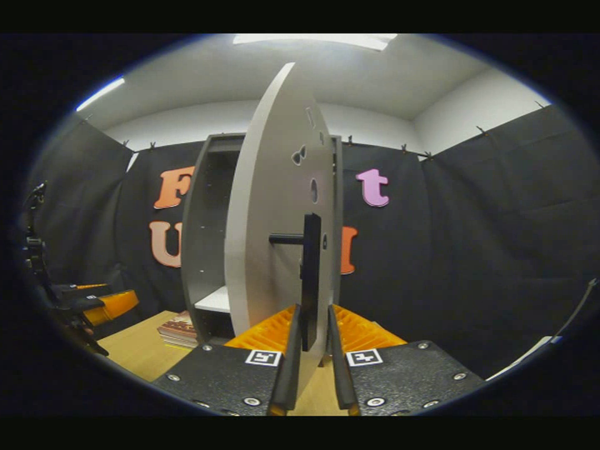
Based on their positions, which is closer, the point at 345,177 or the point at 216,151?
the point at 216,151

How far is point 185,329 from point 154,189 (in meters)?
0.827

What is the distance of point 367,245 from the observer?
983 mm

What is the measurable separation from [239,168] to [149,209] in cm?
108.5

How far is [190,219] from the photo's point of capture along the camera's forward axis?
46.9 cm

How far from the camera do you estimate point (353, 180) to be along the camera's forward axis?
1075 mm

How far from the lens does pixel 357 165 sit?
1107 mm

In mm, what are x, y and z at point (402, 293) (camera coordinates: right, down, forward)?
(556, 426, 930)

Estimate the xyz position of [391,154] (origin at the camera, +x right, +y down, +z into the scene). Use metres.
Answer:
(0.592, -0.535, 1.135)

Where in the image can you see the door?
(269, 219)

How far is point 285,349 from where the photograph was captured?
3.21 inches

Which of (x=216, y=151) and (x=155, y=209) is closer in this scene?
(x=216, y=151)

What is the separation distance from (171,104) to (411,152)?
247.9 centimetres

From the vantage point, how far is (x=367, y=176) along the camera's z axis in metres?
1.074

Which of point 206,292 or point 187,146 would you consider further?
point 187,146

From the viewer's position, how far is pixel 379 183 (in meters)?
1.066

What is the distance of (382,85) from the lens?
1.499 m

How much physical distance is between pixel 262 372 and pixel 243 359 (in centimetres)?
1.2
